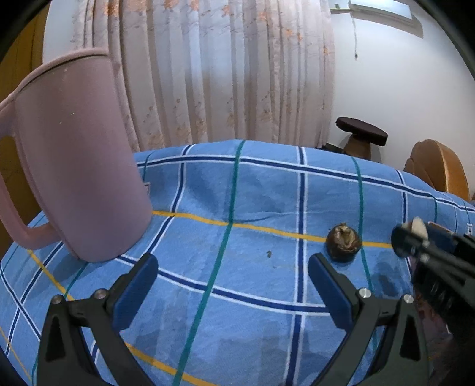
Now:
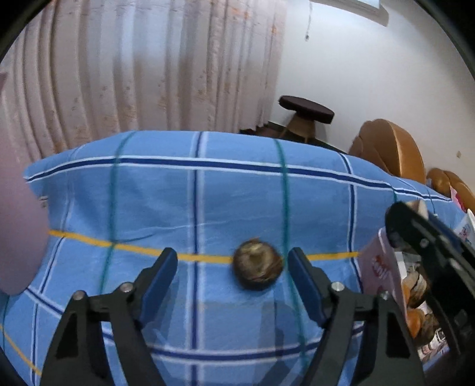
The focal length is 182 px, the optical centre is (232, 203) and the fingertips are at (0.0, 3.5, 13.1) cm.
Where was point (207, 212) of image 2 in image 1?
[309, 204]
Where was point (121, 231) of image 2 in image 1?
[240, 213]
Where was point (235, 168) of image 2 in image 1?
[328, 174]
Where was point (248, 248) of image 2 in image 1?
[340, 228]
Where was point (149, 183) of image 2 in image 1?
[268, 179]
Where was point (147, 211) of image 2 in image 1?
[265, 199]
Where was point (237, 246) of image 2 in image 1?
[331, 228]
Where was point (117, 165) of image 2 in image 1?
[238, 163]
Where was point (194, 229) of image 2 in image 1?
[300, 216]
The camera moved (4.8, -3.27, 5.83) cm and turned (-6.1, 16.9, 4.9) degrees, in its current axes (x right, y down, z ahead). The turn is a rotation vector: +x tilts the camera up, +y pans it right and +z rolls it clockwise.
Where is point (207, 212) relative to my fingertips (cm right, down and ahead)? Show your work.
Match in image 1: (309, 204)
Lens distortion: too large to triangulate
Estimated depth ~ 14.8 cm
Right of the camera = (x - centre x) * depth / focal length = (207 - 232) * 14.8 / 182 = -2.0 cm
Down from the camera = (y - centre y) * depth / focal length = (212 - 203) * 14.8 / 182 = 0.7 cm
From the fingertips = (right, down, depth) - fingertips = (-2.0, 0.7, 14.8) - (0.0, 3.5, 13.1) = (-2.0, -2.8, 1.7) cm
Between the fingers? no
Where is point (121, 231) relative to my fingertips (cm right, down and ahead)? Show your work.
Match in image 1: (240, 213)
Lens distortion: too large to triangulate
Estimated depth ~ 13.9 cm
Right of the camera ~ -9.8 cm
Down from the camera ~ 2.5 cm
From the fingertips = (right, down, depth) - fingertips = (-9.8, 2.5, 13.9) - (0.0, 3.5, 13.1) = (-9.8, -1.0, 0.8) cm
Between the fingers? no
